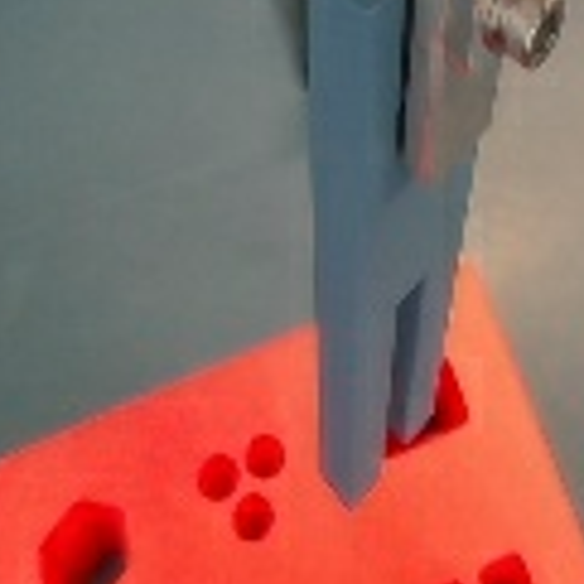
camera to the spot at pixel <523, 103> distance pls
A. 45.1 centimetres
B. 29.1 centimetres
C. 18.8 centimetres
A.
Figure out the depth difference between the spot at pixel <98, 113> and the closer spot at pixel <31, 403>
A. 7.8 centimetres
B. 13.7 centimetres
A.
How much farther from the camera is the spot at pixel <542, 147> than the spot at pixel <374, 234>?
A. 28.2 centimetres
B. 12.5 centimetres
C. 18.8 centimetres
A.
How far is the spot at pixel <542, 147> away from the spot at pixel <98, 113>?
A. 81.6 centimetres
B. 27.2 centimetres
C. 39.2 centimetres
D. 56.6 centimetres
B.
